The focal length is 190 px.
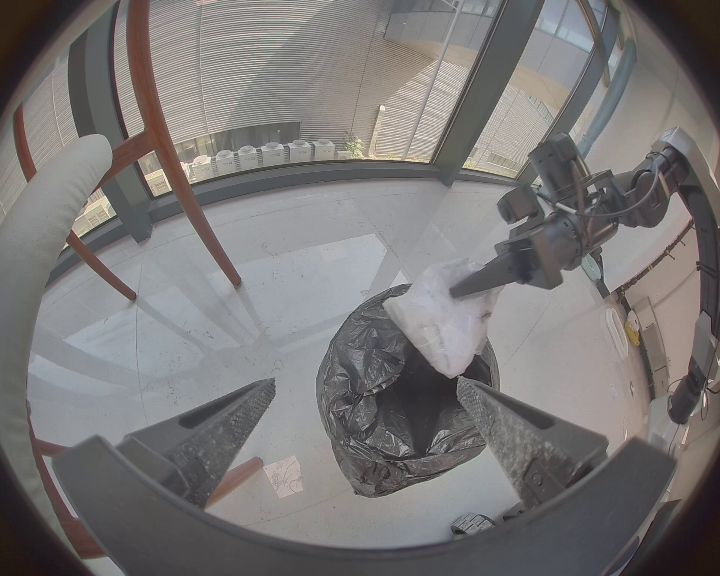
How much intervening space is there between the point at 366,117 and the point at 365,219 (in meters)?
0.452

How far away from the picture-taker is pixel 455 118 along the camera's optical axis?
0.698 m

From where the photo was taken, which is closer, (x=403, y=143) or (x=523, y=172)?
(x=403, y=143)

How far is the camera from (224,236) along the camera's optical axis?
51.7 cm

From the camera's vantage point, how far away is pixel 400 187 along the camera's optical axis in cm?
84.1

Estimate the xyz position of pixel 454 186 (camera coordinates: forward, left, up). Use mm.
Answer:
(992, -554, 596)

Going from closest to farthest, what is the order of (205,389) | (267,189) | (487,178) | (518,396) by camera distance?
(205,389)
(518,396)
(267,189)
(487,178)

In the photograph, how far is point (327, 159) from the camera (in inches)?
29.00

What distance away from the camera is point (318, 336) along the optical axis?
1.454 feet

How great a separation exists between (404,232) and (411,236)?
3.0 cm

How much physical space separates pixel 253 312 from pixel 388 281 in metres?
0.374

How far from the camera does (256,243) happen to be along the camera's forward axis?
532 millimetres

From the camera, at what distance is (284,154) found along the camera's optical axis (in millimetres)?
636

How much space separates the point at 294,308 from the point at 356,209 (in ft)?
1.441

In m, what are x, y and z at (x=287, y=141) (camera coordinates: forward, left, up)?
(0.606, 0.277, 0.562)

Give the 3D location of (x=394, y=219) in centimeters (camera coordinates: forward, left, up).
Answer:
(70.8, -13.1, 25.8)

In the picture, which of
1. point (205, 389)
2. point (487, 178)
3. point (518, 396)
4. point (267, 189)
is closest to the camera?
point (205, 389)

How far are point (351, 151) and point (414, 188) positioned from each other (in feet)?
1.138

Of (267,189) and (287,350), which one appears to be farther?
(267,189)

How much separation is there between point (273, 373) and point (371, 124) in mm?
951

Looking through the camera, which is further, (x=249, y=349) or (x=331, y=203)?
(x=331, y=203)

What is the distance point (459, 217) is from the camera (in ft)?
2.702

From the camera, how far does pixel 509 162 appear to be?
117.1 centimetres
